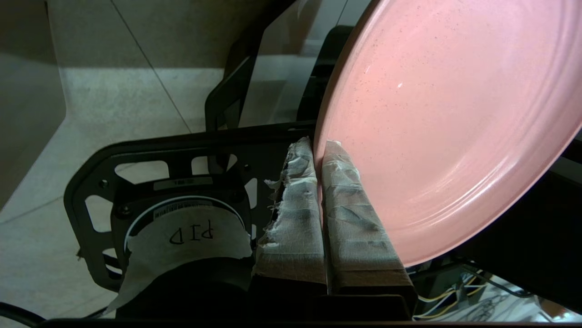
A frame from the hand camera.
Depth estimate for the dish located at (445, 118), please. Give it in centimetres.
18.8 centimetres
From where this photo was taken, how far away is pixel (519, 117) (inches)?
8.0 inches
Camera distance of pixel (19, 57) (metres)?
0.368 metres
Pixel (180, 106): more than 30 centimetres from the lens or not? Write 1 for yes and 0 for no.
1
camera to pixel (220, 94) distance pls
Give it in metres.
0.452 metres
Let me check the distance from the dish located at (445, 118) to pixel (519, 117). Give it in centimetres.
6.2 centimetres
